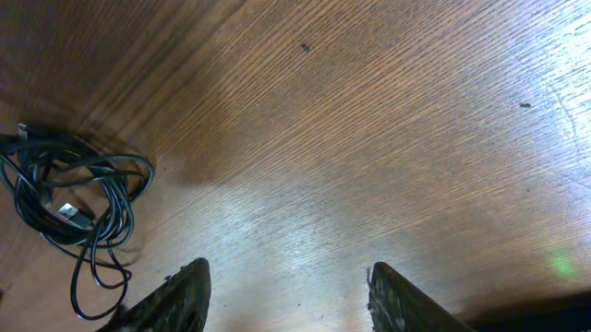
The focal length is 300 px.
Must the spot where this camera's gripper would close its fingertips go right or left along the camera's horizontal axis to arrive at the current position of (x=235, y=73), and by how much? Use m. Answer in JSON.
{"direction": "left", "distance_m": 0.034}

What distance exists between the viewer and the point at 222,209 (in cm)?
24.8

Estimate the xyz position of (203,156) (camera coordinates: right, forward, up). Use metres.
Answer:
(-0.065, 0.218, 0.007)

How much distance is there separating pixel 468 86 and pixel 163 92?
180 millimetres

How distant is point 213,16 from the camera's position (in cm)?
16.0

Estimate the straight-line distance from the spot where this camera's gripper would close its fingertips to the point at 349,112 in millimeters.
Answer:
111

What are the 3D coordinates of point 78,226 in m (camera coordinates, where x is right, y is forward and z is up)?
(-0.202, 0.280, -0.057)

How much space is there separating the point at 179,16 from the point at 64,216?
0.775ft

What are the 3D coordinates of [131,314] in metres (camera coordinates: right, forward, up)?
(-0.033, 0.061, -0.030)

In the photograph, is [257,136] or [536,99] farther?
[257,136]

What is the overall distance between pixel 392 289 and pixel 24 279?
529 mm

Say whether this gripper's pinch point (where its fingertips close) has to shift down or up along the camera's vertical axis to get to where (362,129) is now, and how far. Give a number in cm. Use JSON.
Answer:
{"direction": "up", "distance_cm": 5.7}

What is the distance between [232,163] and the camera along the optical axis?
21.7 centimetres

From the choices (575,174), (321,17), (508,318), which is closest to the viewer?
(321,17)

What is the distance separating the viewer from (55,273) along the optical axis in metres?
0.377

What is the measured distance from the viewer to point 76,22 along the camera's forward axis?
0.177 metres

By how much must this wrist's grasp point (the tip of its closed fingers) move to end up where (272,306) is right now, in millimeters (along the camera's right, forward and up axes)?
(-21, 227, -117)

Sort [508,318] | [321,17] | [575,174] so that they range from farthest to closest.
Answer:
[508,318] → [575,174] → [321,17]

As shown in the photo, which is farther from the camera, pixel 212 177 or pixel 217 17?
pixel 212 177

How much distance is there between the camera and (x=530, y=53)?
14.2cm

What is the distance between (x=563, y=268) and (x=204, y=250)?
0.948 ft

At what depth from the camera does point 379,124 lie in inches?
7.01

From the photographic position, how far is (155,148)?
0.223 meters

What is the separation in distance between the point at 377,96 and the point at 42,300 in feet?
1.800

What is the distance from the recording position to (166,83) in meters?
0.189

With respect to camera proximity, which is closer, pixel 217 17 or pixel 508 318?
pixel 217 17

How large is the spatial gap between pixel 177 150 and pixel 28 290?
41.0cm
